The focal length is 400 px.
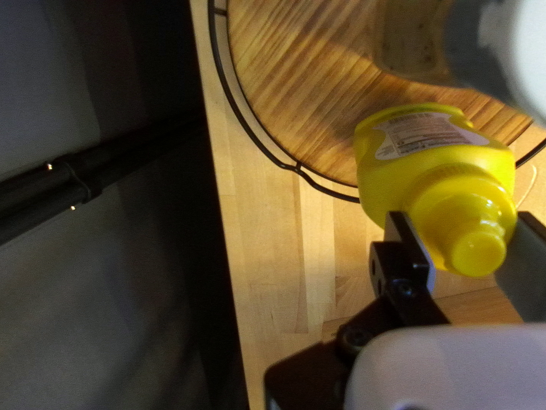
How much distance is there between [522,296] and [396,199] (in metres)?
0.058

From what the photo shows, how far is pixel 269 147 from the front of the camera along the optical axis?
329 mm

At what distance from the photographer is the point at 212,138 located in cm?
33.9

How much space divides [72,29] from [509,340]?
0.470m

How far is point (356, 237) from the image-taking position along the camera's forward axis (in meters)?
0.351

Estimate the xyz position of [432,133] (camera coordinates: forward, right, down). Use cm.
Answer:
(17.2, 7.0, -3.2)

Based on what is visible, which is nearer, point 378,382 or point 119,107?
point 378,382

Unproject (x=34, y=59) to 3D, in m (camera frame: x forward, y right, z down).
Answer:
(0.376, -0.215, -0.132)

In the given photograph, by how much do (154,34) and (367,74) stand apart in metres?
0.393

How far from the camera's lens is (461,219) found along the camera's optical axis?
0.137 metres

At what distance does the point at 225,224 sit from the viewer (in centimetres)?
37.0

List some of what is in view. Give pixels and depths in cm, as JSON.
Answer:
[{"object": "round tray", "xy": [294, 72], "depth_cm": 28.3}, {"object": "yellow bottle", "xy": [434, 182], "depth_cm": 14.8}]

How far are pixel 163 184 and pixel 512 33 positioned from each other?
53.9 centimetres

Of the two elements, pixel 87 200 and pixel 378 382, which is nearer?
pixel 378 382

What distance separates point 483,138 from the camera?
0.167 m

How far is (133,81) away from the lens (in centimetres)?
51.8

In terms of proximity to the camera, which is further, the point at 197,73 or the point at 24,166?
the point at 197,73

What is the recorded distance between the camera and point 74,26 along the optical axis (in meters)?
0.419
